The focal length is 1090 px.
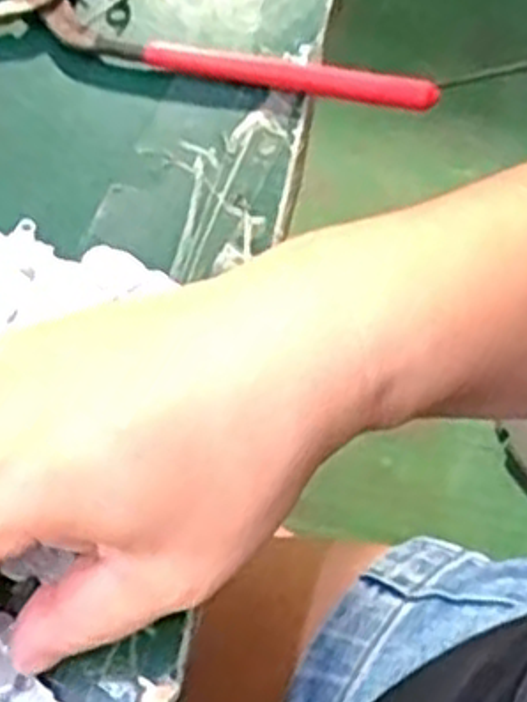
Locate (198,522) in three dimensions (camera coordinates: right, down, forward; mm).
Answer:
(-14, 36, 225)

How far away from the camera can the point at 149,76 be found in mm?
371

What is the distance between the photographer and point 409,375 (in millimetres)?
239

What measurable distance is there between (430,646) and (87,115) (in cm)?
23.1

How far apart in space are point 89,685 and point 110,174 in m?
0.163

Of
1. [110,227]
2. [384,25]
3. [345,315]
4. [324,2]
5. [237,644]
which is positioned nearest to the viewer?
[345,315]

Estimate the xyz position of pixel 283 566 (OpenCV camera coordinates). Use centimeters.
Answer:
(0.9, 10.0, 49.9)

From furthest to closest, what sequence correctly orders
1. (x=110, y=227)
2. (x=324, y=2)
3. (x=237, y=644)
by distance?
(x=237, y=644)
(x=324, y=2)
(x=110, y=227)

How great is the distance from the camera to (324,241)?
0.861 feet

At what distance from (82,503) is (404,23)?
1.273 meters

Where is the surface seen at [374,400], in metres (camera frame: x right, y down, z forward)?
(0.024, 0.011, 0.238)

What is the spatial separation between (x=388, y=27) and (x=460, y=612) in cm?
108.8

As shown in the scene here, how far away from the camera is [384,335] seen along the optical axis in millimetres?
238

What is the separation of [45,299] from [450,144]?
1.032 meters

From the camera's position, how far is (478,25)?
140.6cm

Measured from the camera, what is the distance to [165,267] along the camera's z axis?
33.7 centimetres

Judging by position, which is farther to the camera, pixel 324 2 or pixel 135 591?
pixel 324 2

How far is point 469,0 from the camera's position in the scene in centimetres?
140.5

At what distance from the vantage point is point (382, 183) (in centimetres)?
125.8

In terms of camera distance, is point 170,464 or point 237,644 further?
point 237,644

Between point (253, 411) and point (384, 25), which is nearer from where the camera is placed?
point (253, 411)

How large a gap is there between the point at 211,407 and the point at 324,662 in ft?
0.750

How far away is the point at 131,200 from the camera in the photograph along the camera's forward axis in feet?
1.143
